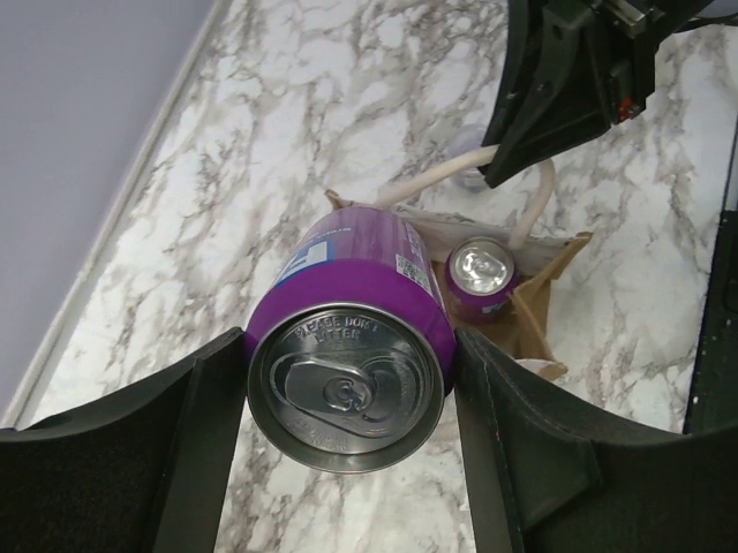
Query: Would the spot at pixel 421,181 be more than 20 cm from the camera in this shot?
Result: yes
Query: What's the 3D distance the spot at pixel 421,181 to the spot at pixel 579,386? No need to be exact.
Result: Best guess: 29 cm.
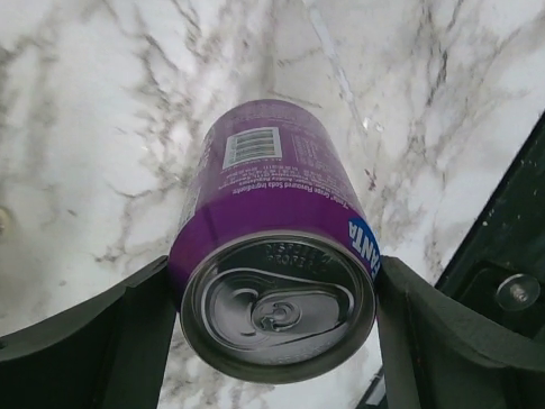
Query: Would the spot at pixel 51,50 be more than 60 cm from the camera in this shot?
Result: no
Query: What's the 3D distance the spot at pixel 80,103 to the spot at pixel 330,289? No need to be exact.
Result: Best guess: 20 cm.
